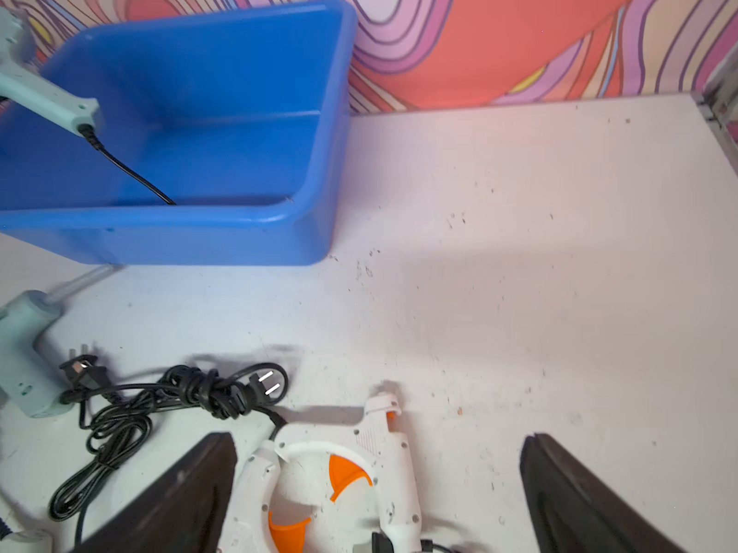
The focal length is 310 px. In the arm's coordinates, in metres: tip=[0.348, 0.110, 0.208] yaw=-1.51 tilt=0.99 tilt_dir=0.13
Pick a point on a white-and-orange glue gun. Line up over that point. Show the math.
White-and-orange glue gun: at (389, 458)
Where the gripper would land: (408, 462)
Error right in the picture ~ -0.016 m
Error up in the picture ~ 0.002 m
Picture right, in the arm's axes = (cos(yaw), sin(yaw)) = (cos(-1.51), sin(-1.51)) = (0.061, -0.998)
Picture up, in the arm's axes = (-sin(yaw), cos(yaw)) = (0.998, 0.061)
Move = error right * picture right + error up * picture up = -0.016 * (0.061, -0.998) + 0.002 * (0.998, 0.061) = (0.001, 0.016) m
New position = tip + move = (0.348, 0.110) + (0.001, 0.016) = (0.349, 0.126) m
Length of the move = sqrt(0.001**2 + 0.016**2) = 0.016 m
Lined up before moving (within 0.02 m)? 0.016 < 0.02, so yes
